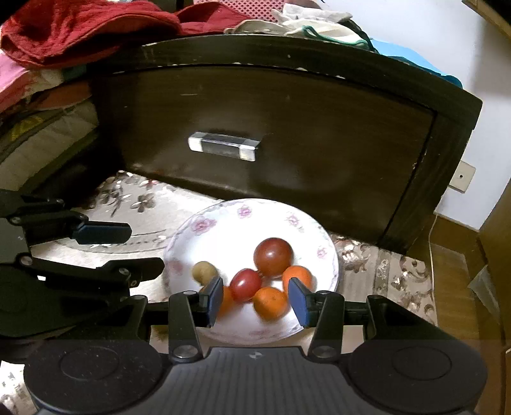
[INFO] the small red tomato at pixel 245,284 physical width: 0.035 m
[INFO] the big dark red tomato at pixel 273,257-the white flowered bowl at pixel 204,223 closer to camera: the big dark red tomato
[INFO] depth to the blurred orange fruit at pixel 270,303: 0.200 m
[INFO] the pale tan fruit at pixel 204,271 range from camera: 0.223 m
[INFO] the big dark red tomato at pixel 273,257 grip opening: 0.040 m
